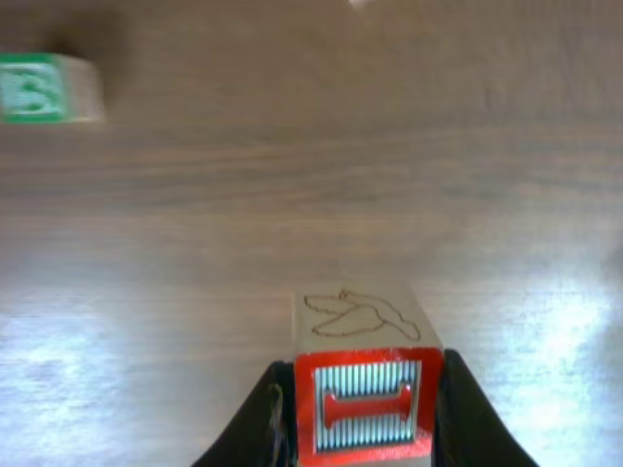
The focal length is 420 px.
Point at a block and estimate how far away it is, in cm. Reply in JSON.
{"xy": [46, 83], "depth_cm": 19.3}
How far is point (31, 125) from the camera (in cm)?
22.6
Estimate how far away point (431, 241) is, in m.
0.259
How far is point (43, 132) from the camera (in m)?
0.227
